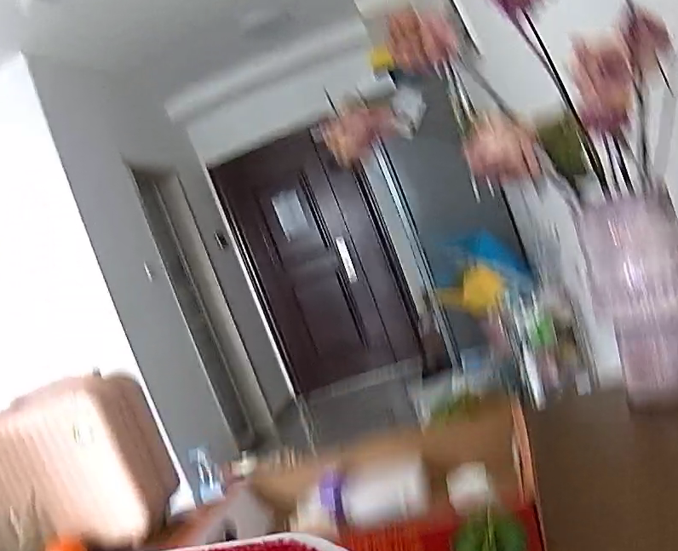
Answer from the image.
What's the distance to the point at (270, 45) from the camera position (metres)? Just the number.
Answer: 4.41
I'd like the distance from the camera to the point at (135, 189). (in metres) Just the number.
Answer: 3.75
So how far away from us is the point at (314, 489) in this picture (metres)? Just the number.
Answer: 0.66
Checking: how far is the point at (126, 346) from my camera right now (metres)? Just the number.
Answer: 2.98
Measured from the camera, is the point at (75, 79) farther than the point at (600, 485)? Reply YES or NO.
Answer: YES
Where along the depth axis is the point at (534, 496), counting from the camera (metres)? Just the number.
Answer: 0.40
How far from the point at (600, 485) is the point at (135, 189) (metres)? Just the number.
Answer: 3.63
